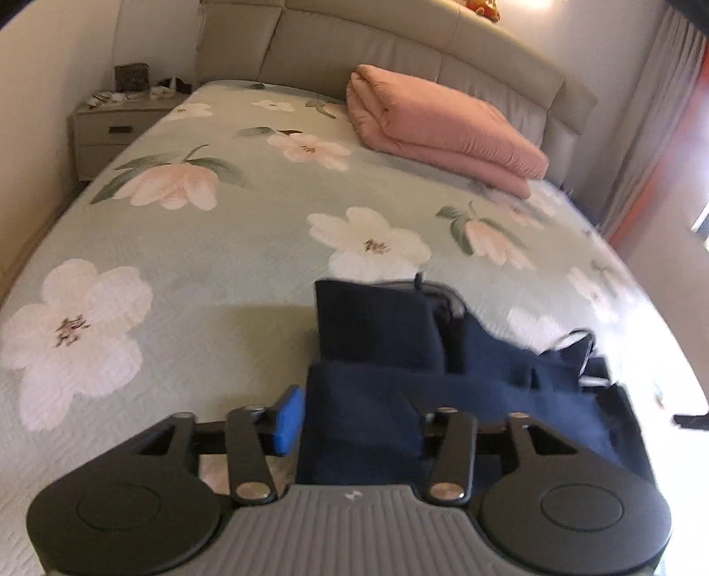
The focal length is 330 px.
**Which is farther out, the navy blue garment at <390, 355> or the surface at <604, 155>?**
the surface at <604, 155>

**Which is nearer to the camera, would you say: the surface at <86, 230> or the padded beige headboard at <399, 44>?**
the surface at <86, 230>

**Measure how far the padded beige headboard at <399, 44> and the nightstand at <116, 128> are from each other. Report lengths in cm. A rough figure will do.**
119 centimeters

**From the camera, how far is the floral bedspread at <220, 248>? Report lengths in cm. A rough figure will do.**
38 centimeters

